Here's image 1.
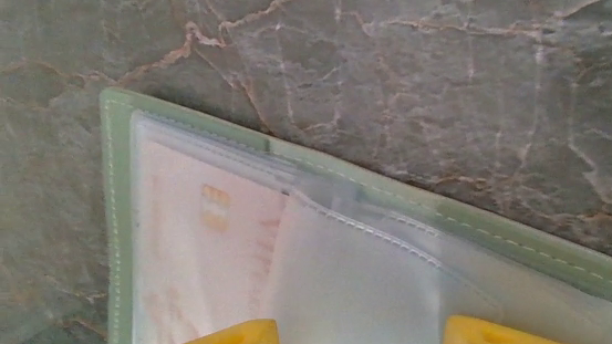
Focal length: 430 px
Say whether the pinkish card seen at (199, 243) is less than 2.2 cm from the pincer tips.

No

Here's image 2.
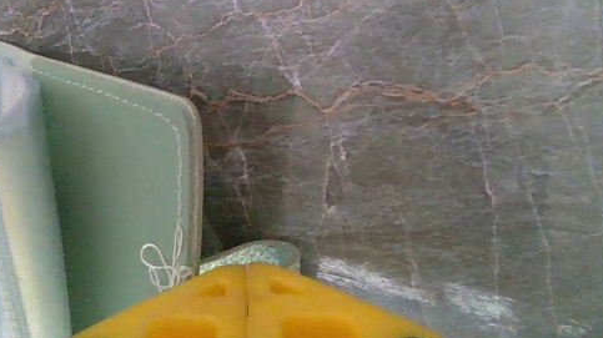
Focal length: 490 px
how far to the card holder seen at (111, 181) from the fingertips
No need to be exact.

Approximately 5 cm

